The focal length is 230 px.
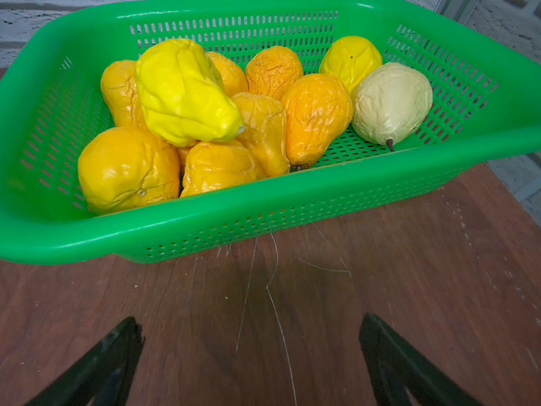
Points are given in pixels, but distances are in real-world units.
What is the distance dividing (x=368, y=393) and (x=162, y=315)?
13.5cm

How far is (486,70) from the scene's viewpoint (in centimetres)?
21.5

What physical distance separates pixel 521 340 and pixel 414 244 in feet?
0.262

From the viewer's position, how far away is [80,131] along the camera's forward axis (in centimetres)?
16.8

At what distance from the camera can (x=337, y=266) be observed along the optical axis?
0.182 meters

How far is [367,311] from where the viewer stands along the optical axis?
16.7cm

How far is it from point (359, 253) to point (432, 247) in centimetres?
6.4

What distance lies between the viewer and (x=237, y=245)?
182mm

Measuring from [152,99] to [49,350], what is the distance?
15.7 centimetres

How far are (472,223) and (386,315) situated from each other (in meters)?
0.126

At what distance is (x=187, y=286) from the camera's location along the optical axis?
0.160 m

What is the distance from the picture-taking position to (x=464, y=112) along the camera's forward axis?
22.8 cm

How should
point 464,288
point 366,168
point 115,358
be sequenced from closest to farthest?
1. point 115,358
2. point 366,168
3. point 464,288

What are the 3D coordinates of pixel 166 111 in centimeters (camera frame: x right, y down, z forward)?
(-6.2, -5.1, 12.9)

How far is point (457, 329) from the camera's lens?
168 millimetres

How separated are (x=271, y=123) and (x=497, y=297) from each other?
0.688ft

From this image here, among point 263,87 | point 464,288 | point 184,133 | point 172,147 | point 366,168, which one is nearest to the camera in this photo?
point 366,168

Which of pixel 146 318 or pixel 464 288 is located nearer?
pixel 146 318

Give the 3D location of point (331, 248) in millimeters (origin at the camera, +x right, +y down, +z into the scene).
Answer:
(49, 34, 189)

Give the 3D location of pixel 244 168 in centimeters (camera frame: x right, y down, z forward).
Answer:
(-1.7, -2.0, 14.4)

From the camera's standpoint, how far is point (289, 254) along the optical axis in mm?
182

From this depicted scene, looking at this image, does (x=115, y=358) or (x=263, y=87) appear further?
(x=263, y=87)

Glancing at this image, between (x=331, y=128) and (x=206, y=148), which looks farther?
(x=331, y=128)
